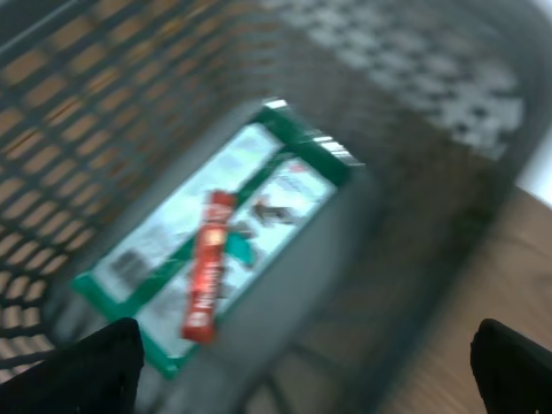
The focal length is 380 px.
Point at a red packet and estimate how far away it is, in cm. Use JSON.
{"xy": [198, 329], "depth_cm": 36.7}
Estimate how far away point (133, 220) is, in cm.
40.8
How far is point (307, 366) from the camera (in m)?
0.383
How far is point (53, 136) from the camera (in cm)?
28.6
